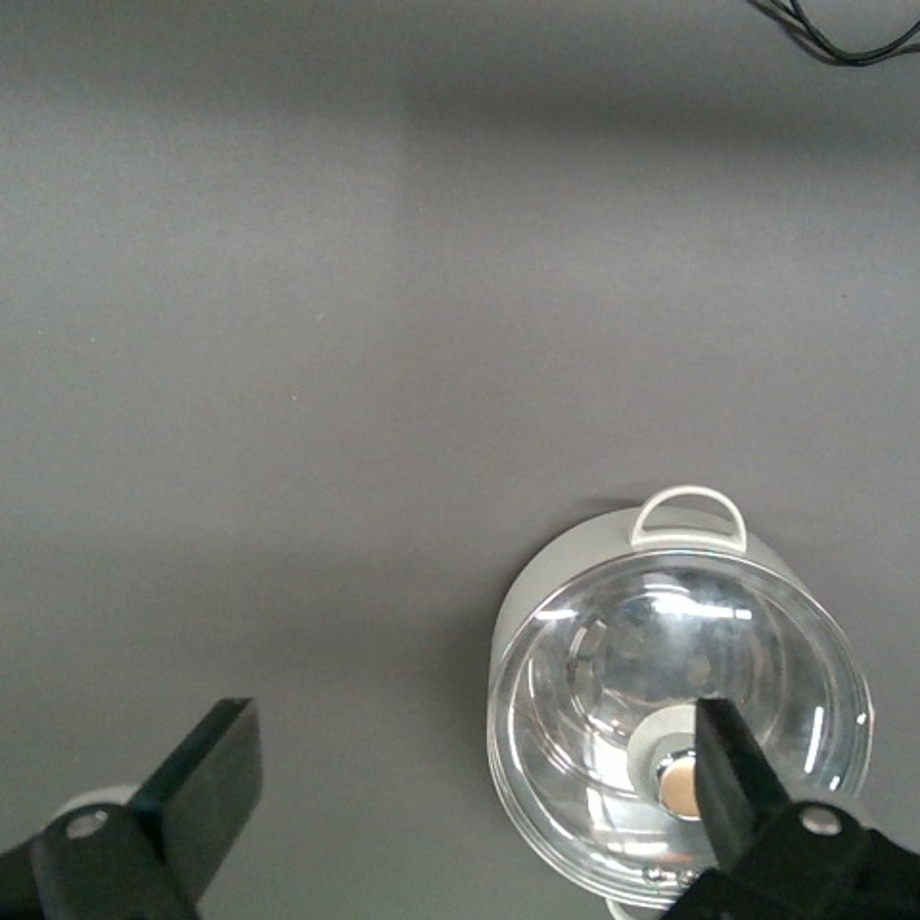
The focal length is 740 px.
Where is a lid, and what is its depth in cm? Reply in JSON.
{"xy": [602, 675], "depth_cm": 57.8}
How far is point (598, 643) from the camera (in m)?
0.573
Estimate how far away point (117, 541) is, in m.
0.594
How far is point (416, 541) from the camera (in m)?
0.587
